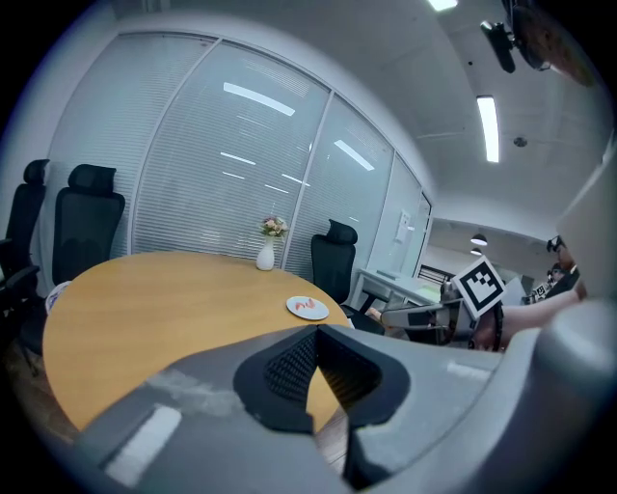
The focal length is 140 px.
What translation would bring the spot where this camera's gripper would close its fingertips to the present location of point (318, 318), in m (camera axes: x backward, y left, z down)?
(-0.330, -0.018, 0.170)

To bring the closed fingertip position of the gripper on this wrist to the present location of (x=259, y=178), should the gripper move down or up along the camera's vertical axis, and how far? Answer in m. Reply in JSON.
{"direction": "up", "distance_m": 0.518}

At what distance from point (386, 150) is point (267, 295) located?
1922mm

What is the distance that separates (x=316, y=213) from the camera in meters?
1.144

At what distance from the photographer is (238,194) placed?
834mm

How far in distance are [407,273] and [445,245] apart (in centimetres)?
147.1

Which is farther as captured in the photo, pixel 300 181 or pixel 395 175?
pixel 395 175

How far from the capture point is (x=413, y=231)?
214.4 centimetres

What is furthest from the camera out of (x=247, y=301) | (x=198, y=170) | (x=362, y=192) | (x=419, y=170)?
(x=419, y=170)

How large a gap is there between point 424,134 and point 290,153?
2.433 metres

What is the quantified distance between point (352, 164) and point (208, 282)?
1.399 metres

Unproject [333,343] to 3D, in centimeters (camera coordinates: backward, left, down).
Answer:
(-8.6, -1.5, 6.2)

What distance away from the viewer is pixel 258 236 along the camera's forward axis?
0.964 metres

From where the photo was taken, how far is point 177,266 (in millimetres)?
489

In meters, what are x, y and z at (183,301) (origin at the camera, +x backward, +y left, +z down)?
(-0.316, 0.353, 0.145)

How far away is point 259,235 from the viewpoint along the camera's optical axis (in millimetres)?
966

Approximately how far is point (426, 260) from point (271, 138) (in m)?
3.866

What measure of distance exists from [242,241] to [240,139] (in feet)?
2.207

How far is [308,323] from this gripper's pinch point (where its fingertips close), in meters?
0.349

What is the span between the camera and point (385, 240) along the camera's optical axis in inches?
67.78

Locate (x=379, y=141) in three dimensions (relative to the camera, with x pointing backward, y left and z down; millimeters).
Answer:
(-1323, -770, -1213)

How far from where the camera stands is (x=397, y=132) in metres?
1.467

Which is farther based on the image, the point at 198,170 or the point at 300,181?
the point at 300,181

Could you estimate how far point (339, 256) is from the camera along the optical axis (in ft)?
3.770

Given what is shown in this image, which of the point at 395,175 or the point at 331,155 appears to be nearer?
the point at 331,155

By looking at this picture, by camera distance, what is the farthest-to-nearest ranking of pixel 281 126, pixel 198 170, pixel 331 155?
1. pixel 331 155
2. pixel 281 126
3. pixel 198 170

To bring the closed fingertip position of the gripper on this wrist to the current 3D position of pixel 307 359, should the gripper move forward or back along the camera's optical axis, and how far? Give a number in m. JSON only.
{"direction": "back", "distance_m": 0.024}
